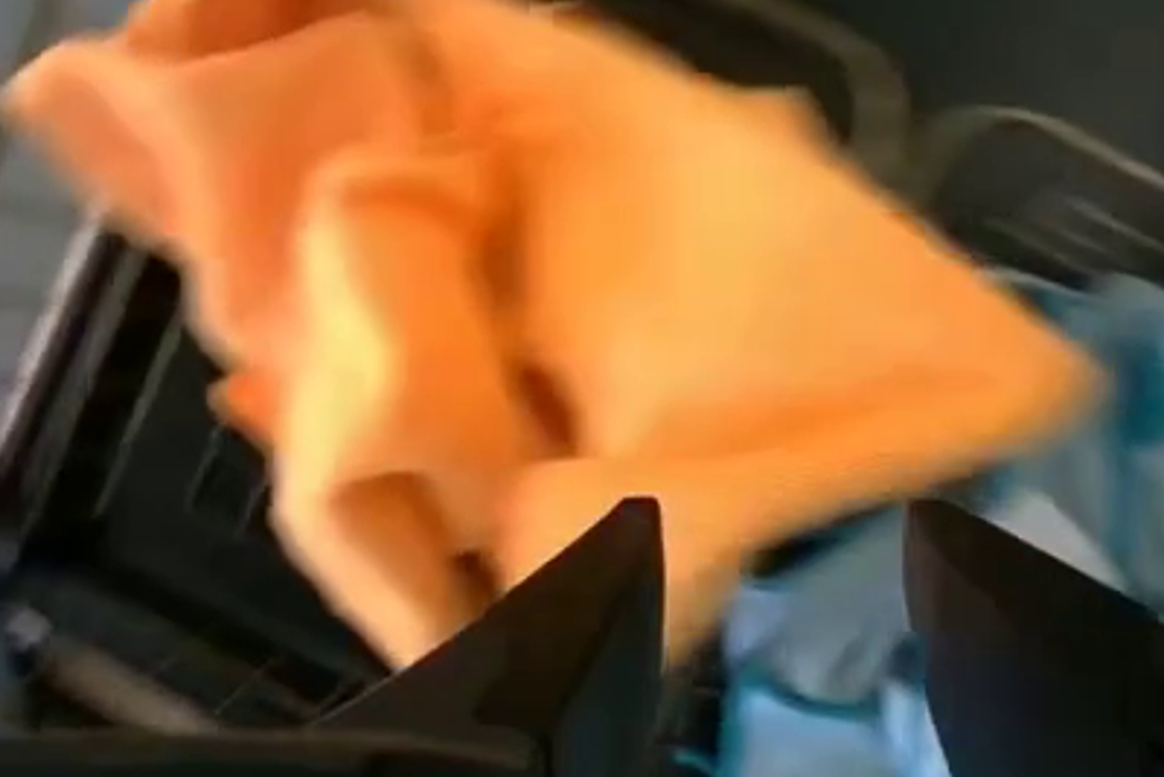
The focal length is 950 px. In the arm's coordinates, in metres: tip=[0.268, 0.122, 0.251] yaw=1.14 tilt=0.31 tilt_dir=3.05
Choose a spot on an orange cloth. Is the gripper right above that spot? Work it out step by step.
Orange cloth: pixel (580, 333)
Going straight down, the gripper lands at: (797, 427)
Error right in the picture ≈ -0.054 m
Error up in the picture ≈ 0.022 m
Picture right, in the arm's axes = (cos(yaw), sin(yaw)) = (cos(1.14), sin(1.14)) = (0.418, 0.909)
Picture up, in the arm's axes = (-sin(yaw), cos(yaw)) = (-0.909, 0.418)
Move = error right × picture right + error up × picture up = -0.054 × (0.418, 0.909) + 0.022 × (-0.909, 0.418) = (-0.043, -0.040) m
Goal = tip + move = (0.268, 0.122) + (-0.043, -0.040) = (0.225, 0.082) m
Distance to move = √((-0.043)² + (-0.040)²) = 0.059 m
Lined up (within 0.02 m)? 0.059 ≥ 0.02, so no
